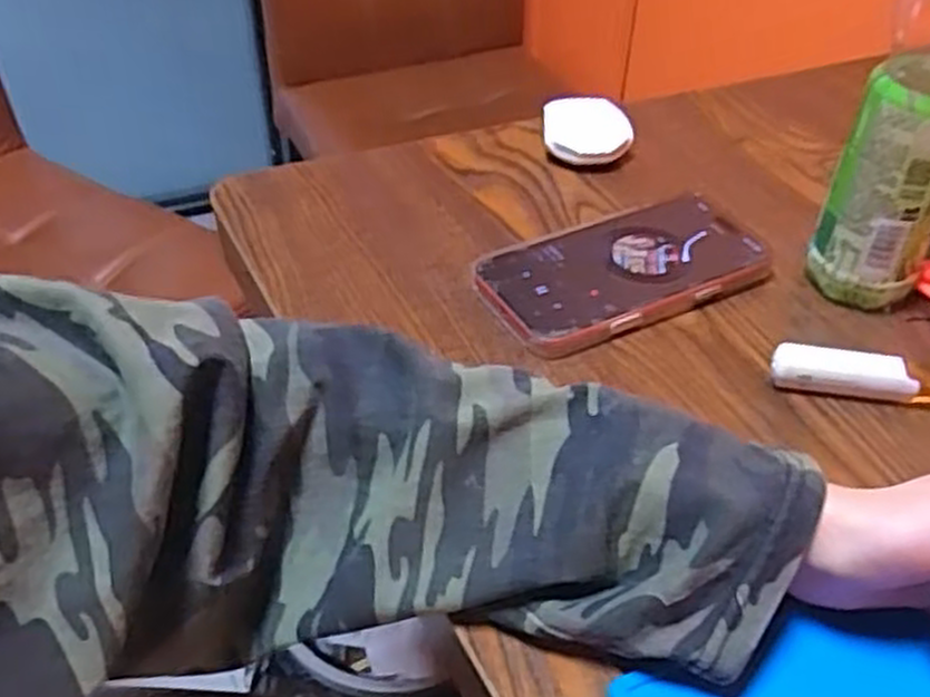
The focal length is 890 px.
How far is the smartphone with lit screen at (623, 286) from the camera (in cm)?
49.9
